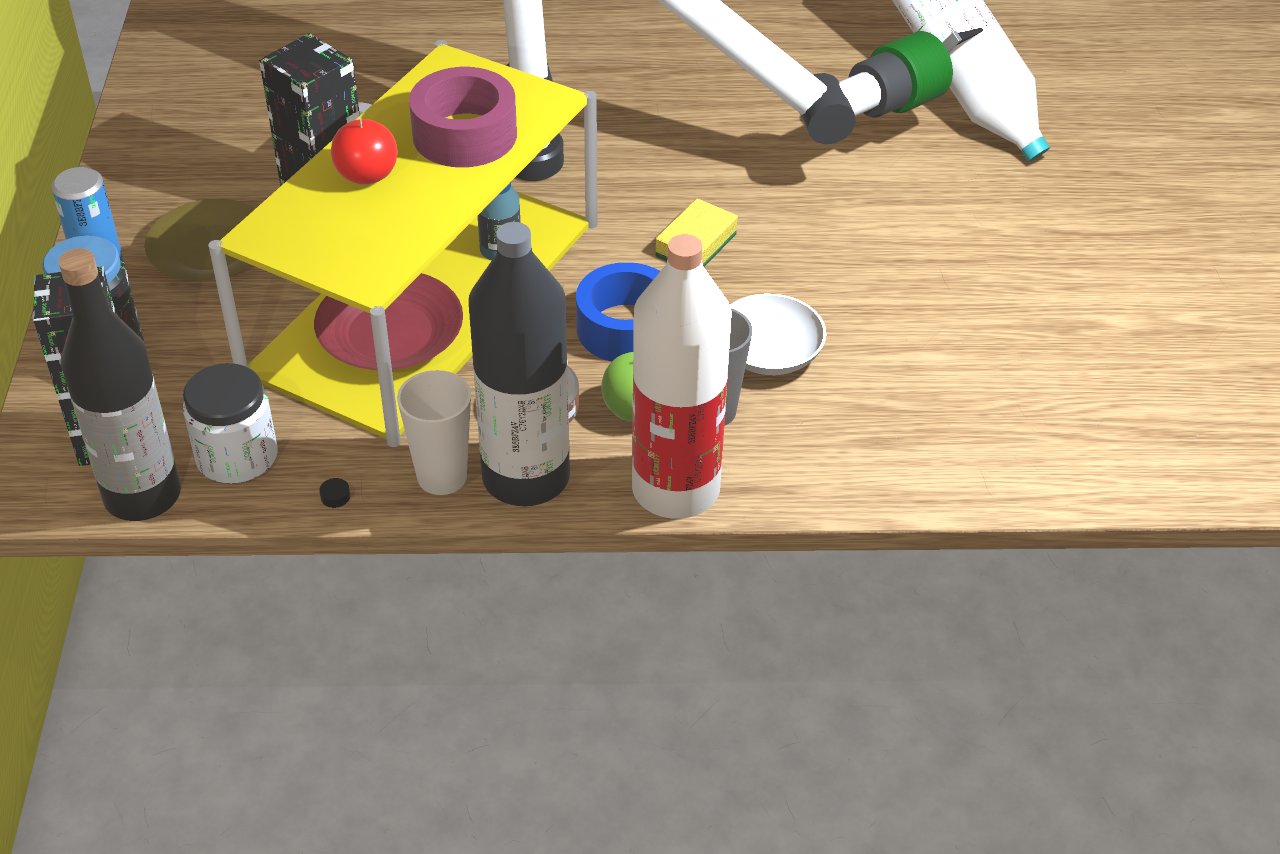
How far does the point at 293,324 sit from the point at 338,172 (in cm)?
20.4

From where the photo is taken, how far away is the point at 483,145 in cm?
183.5

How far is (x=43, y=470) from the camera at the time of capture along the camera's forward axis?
179.5 cm

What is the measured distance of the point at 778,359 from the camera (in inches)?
75.25

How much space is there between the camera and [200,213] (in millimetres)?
2057

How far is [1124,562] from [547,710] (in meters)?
0.837

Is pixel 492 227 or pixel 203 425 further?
pixel 492 227

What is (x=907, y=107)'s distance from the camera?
208.5cm

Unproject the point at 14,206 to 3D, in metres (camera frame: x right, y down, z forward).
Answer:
(-0.767, -0.270, 2.212)

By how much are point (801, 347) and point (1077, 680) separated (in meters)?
0.742

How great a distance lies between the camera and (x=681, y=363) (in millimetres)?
1608

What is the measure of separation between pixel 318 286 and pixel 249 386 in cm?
12.1

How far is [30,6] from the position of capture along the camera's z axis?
2280 mm

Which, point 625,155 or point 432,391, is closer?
point 432,391

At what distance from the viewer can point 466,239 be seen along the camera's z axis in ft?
6.678

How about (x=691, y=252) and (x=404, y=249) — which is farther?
(x=404, y=249)

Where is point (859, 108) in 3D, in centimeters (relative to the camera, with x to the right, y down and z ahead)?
(24.8, -35.9, 203.5)
